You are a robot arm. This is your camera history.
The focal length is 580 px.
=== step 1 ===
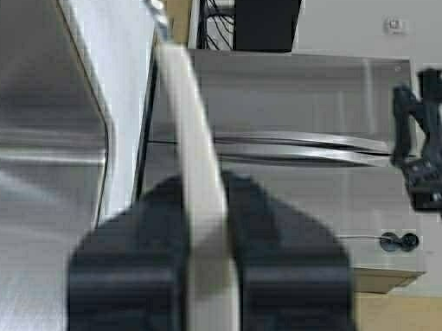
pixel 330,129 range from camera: 2.21 metres
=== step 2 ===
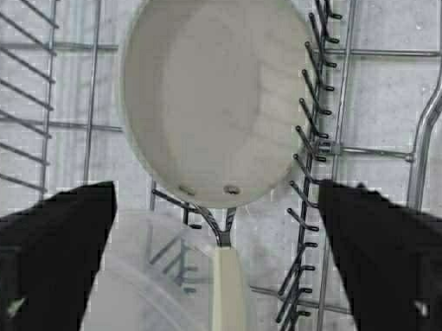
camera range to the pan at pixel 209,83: 0.42 metres
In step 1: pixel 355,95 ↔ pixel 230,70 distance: 0.50 metres
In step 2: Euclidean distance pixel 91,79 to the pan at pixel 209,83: 0.14 metres
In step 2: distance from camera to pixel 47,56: 0.53 metres
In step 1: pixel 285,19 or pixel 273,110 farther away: pixel 285,19
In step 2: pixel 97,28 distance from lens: 0.50 metres
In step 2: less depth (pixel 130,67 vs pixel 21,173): pixel 130,67
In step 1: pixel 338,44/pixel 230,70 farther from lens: pixel 338,44
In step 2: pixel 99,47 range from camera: 0.51 metres
